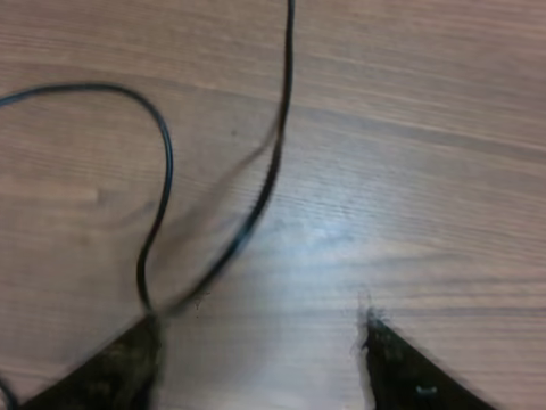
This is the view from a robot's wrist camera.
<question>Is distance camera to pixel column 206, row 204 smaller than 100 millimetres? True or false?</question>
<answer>false</answer>
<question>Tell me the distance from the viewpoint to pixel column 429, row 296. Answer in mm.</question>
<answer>275</answer>
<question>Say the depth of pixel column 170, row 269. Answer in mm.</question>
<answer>258</answer>
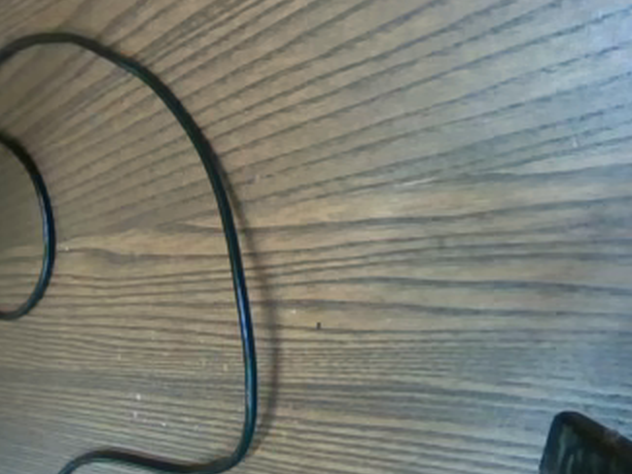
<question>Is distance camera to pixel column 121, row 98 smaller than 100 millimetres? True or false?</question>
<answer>false</answer>
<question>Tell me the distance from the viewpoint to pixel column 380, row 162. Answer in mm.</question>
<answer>230</answer>
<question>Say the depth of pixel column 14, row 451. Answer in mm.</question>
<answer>391</answer>
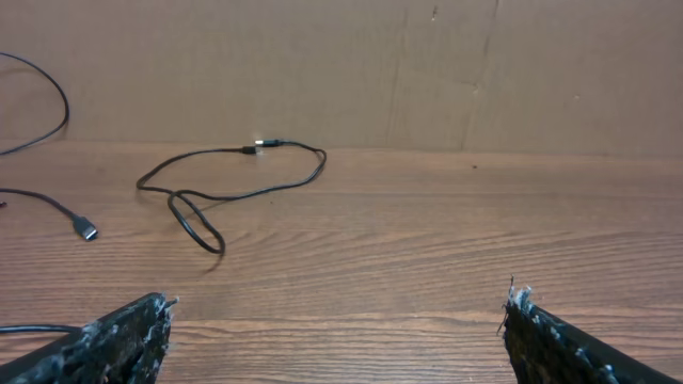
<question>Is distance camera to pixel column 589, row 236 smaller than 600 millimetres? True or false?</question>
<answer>true</answer>
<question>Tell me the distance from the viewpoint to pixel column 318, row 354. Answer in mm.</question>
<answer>270</answer>
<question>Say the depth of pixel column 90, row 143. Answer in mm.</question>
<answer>574</answer>
